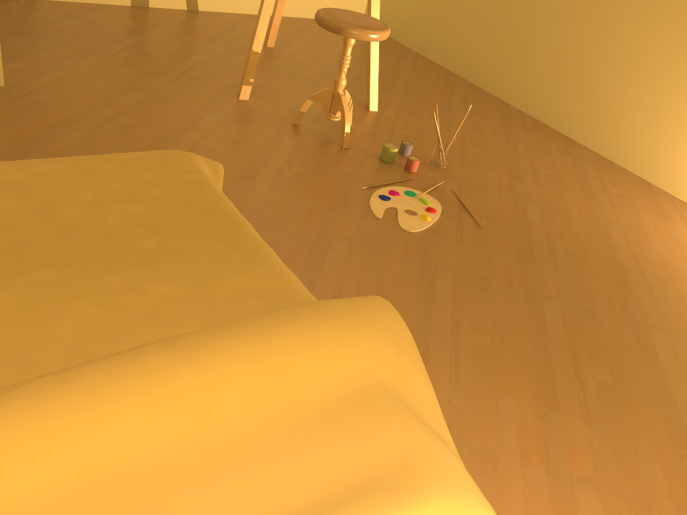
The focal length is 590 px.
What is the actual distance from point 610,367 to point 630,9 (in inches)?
93.4

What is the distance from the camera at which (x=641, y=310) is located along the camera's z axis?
7.27 feet

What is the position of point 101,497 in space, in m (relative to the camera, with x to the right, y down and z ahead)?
(-0.30, 0.30, 0.74)

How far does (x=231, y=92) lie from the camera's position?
3126 mm

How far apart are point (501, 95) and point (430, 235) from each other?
86.4 inches

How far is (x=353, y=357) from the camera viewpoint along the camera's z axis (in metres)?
1.01

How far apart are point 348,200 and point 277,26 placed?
6.35 ft

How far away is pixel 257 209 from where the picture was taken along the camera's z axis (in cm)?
222

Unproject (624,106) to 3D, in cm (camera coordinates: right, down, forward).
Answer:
(162, -87, 344)

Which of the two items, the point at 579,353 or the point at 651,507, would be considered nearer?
the point at 651,507

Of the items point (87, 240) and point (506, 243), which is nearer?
point (87, 240)

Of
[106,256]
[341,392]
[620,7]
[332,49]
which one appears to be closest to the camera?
[341,392]

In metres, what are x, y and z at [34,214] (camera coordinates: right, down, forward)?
(-0.62, -0.09, 1.19)

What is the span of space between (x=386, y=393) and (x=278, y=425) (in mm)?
201

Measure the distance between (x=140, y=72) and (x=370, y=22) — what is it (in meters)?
1.23

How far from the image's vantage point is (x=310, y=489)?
82 centimetres

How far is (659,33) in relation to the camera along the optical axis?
10.5 feet

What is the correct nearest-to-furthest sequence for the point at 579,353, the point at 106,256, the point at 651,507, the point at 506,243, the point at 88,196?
the point at 106,256 < the point at 88,196 < the point at 651,507 < the point at 579,353 < the point at 506,243

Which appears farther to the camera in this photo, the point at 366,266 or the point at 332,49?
the point at 332,49

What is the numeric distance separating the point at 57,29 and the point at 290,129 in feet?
5.17

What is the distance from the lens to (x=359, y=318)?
3.48 ft

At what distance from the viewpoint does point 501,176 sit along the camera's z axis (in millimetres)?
2987

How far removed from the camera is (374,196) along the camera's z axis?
2499 mm
